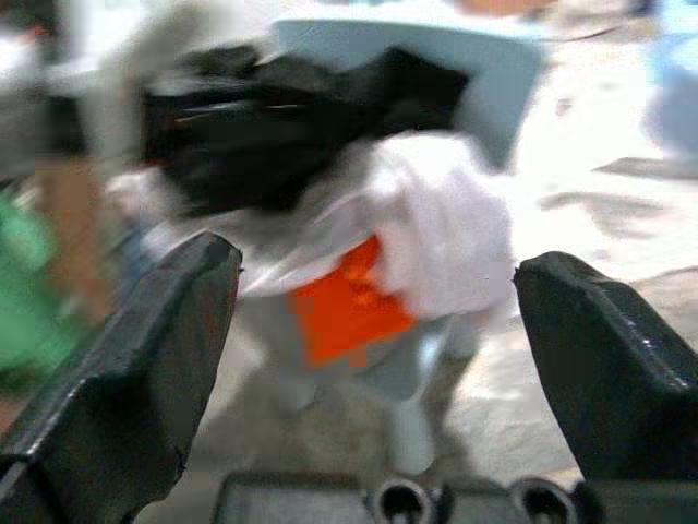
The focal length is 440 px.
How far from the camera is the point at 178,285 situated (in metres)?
0.068

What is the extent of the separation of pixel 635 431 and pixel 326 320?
0.350m

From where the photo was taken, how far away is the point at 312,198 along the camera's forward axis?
0.364 meters

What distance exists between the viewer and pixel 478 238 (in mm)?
387

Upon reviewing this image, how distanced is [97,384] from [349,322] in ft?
1.179

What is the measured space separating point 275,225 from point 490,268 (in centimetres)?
19.5

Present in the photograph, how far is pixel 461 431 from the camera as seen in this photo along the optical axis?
87.2 cm

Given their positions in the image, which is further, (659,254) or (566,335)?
(659,254)

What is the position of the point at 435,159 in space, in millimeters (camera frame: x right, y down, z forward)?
(74, -85, 378)

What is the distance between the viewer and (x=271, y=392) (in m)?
0.988

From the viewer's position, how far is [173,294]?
0.067 meters

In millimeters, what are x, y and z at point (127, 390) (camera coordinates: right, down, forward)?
(-30, 17, 60)

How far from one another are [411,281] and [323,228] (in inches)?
3.50

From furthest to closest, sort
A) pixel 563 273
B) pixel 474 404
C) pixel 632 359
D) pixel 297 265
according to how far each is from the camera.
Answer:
1. pixel 474 404
2. pixel 297 265
3. pixel 563 273
4. pixel 632 359

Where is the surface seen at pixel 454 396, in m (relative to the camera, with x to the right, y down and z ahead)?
(0.216, 0.280, 0.914)

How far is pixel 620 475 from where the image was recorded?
0.068 metres

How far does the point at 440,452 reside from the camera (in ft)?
2.797

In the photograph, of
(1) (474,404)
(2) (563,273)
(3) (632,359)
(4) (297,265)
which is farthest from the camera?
(1) (474,404)

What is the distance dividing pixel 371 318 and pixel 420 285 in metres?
0.061

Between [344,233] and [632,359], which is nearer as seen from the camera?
[632,359]

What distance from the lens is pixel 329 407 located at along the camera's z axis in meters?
0.943

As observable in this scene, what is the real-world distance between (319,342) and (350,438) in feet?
1.813
